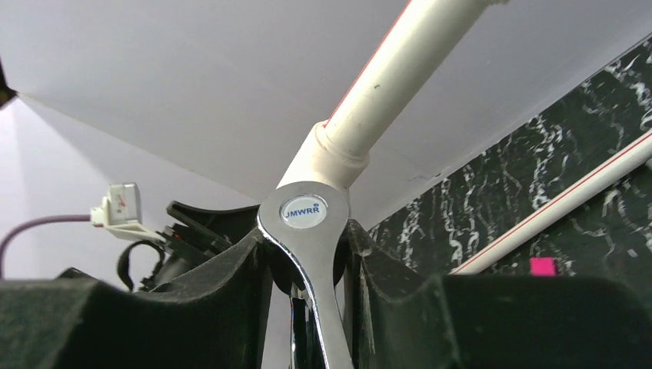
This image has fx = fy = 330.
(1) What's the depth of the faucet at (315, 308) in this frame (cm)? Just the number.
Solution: 10.0
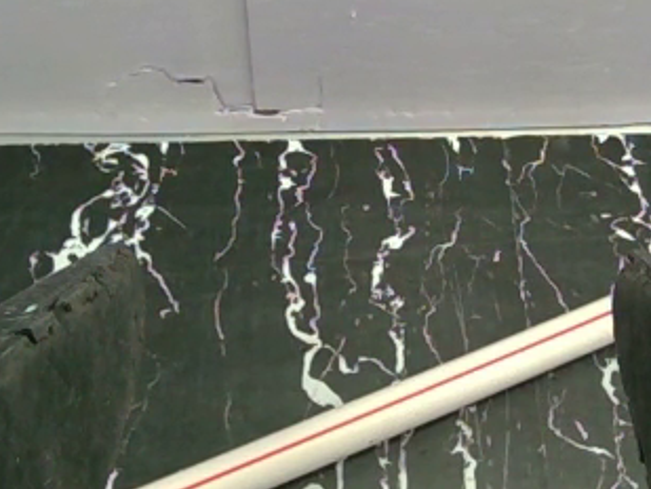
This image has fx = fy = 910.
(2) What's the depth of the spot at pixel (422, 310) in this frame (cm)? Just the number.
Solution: 53.6
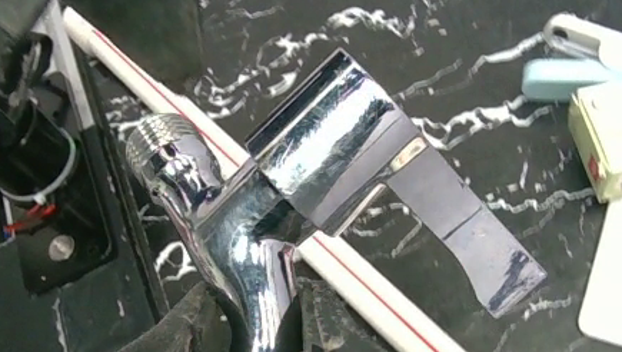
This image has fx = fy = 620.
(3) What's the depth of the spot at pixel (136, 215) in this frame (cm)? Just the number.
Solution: 43.7
